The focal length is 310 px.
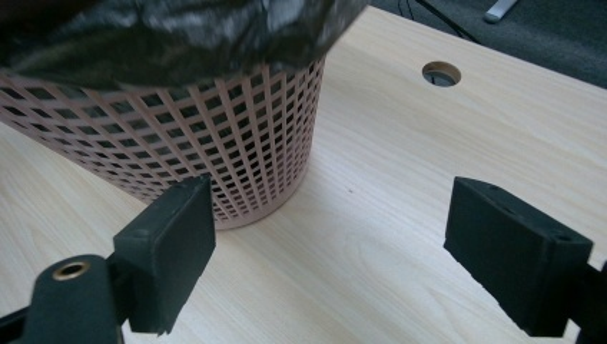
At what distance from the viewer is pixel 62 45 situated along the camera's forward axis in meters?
0.094

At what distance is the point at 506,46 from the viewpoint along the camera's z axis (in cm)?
141.6

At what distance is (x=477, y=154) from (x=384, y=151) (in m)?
0.100

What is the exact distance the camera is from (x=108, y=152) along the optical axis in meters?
0.162

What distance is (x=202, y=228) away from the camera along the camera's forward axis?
8.9cm

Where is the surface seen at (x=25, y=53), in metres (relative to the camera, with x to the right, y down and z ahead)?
(-0.085, -0.036, 0.094)

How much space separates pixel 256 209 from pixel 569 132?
0.355 m

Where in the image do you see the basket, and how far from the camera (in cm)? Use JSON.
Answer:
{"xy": [179, 144], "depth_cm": 16.5}

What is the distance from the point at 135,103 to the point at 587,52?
74.83 inches

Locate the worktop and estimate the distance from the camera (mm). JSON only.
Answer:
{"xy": [401, 201], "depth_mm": 312}

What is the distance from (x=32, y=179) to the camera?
34.9 cm

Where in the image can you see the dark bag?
[179,36]

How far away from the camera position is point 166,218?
7.1 cm

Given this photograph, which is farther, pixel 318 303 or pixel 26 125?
pixel 318 303

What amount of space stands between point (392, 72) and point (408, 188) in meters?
0.175

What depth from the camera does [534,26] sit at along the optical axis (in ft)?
4.880

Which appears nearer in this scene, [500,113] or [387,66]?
[500,113]

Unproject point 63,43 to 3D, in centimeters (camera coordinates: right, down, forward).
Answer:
(-7.3, -3.9, 9.4)

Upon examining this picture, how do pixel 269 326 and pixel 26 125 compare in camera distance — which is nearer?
pixel 26 125

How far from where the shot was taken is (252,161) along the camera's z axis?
205mm
